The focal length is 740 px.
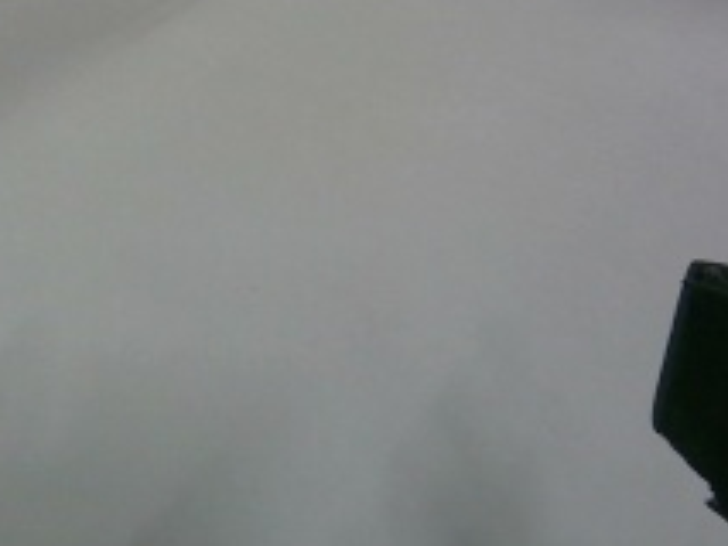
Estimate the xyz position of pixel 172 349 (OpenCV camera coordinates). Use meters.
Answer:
(-0.039, 0.016, 0.147)

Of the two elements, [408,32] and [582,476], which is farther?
[408,32]

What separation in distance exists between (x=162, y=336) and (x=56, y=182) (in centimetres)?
5.4

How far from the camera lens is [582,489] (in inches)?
5.84

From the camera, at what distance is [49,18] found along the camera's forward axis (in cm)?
21.8

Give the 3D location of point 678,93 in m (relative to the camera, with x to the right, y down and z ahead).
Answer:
(0.097, -0.057, 0.254)

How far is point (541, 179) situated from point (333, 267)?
70 millimetres

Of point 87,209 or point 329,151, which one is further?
point 329,151

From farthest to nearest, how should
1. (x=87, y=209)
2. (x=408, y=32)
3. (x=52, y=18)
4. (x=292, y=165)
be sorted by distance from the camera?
(x=408, y=32) → (x=52, y=18) → (x=292, y=165) → (x=87, y=209)

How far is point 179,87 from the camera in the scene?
0.207m

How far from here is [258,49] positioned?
22.7cm

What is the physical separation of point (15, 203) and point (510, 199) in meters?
0.125

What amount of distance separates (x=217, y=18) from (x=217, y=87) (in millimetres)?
39

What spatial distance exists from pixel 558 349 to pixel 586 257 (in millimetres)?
32

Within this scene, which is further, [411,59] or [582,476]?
[411,59]

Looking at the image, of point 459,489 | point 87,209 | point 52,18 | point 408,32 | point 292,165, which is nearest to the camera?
point 459,489

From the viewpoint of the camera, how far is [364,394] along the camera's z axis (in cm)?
15.1

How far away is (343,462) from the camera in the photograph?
0.140 m

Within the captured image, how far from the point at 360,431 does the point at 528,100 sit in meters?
0.132

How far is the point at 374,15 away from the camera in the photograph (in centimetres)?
25.5

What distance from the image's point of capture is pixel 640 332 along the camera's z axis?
0.180 m

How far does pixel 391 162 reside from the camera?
7.98 inches

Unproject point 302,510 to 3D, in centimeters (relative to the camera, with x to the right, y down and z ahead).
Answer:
(-1.1, 4.2, 13.2)
